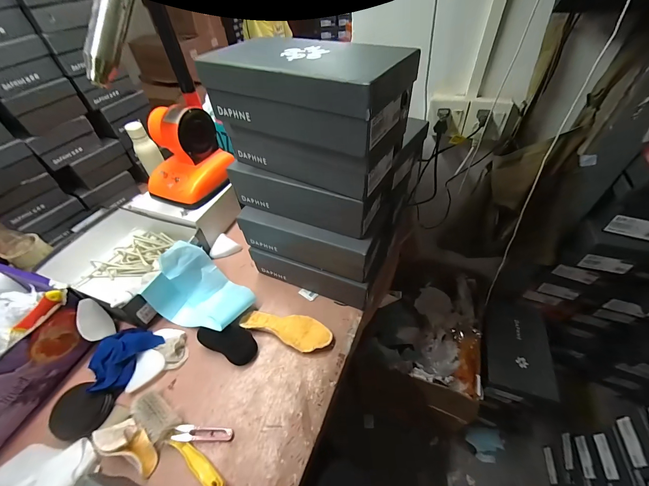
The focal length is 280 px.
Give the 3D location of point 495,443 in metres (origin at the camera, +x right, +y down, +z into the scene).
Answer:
(0.614, 0.719, 1.004)

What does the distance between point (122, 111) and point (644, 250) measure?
1.459 meters

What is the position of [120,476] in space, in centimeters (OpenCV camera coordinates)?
(-33.7, 38.7, 46.3)

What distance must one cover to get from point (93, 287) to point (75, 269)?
6.3 centimetres

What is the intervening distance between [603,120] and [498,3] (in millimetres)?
330

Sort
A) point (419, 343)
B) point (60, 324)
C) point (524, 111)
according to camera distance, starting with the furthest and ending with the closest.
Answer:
point (419, 343) → point (524, 111) → point (60, 324)

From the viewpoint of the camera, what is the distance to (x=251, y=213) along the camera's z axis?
0.606 metres

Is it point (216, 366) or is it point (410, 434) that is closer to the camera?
point (216, 366)

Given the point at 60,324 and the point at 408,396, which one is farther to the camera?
the point at 408,396

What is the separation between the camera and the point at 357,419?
1075 millimetres

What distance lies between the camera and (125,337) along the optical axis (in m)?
0.583

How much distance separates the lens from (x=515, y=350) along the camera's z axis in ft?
2.955

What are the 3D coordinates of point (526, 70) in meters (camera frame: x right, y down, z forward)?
(0.415, -0.355, 0.576)

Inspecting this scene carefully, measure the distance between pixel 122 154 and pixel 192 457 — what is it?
0.914 metres

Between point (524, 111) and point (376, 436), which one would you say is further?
point (376, 436)

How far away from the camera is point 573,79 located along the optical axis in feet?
1.846

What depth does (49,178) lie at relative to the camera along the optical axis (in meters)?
0.794

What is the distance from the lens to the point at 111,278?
0.744 m

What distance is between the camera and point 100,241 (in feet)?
2.569

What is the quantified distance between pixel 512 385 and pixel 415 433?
388 mm

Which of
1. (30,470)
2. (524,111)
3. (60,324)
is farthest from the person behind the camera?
(524,111)

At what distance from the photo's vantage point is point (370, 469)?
40.15 inches

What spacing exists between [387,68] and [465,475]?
1253 millimetres
